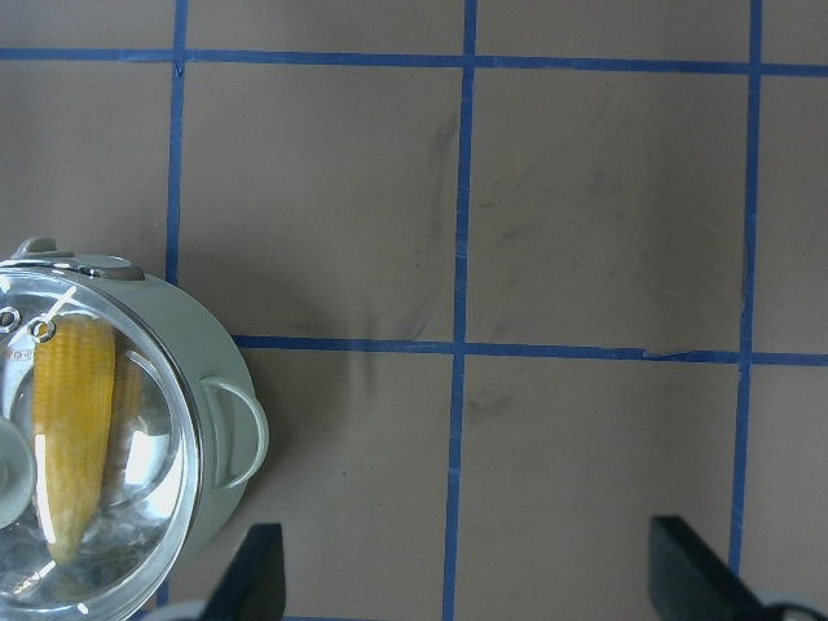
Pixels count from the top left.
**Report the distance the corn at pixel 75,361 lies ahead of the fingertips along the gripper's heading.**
Close to 25.2 cm.

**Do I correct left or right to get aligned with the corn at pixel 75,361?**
I'd say left.

